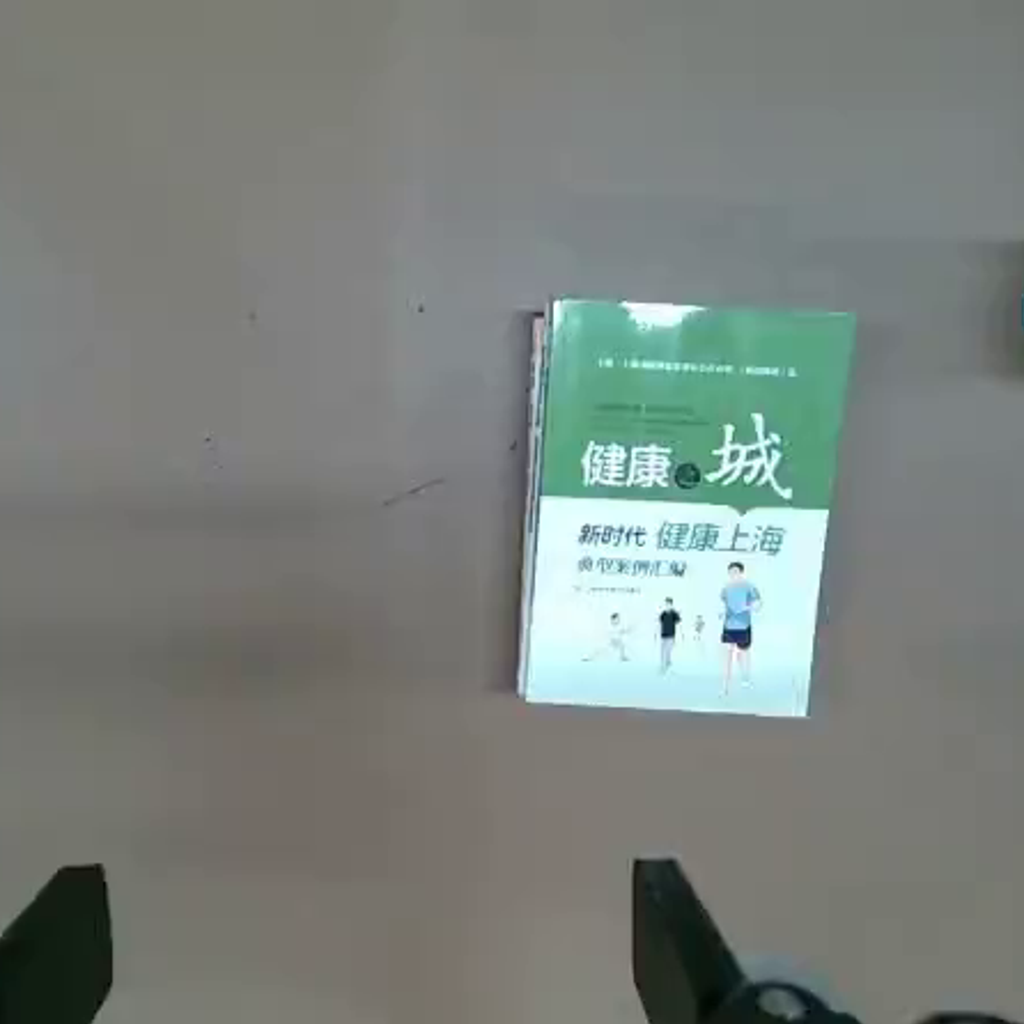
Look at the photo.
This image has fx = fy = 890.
[request] Tell me the width of the green-and-white book near (687, 513) in the real world.
A. 0.065m B. 0.108m C. 0.296m D. 0.179m
[reply] D
